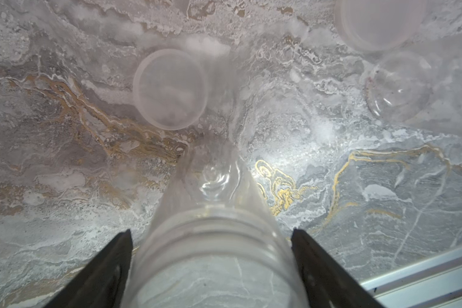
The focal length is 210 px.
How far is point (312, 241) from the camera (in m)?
0.083
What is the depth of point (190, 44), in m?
0.156
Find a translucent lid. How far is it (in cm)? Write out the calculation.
Location: (170, 88)
Edges: (133, 89), (207, 89)
Apparent span = 207 - 133 = 74 px
Physical span ≈ 5.8 cm
Depth = focal length * physical span / apparent span = 210 * 5.8 / 74 = 16.5 cm
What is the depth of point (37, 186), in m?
0.170
